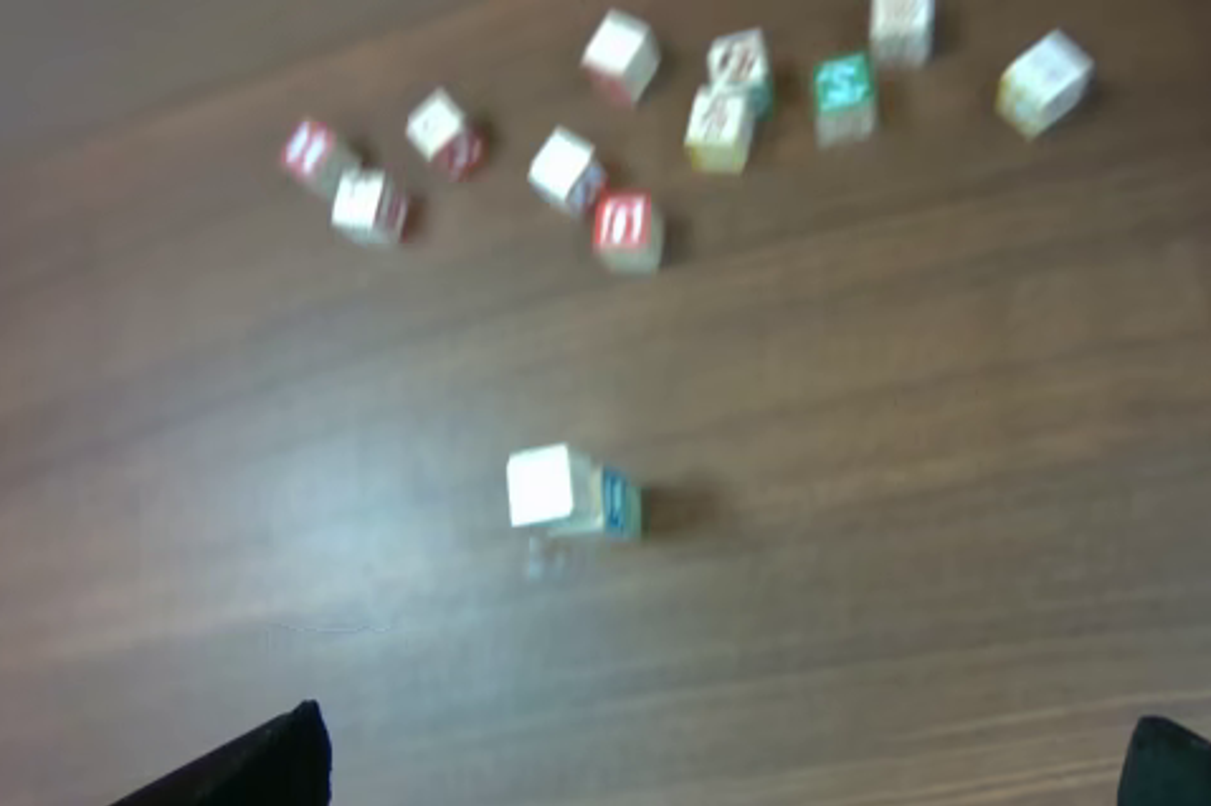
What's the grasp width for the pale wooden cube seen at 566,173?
Approx. 4.2 cm.
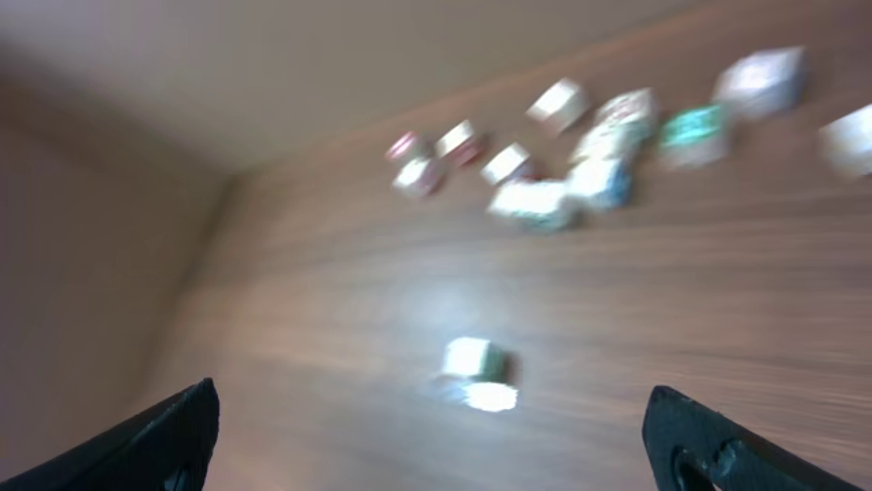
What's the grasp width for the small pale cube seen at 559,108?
Approx. 5.4 cm.
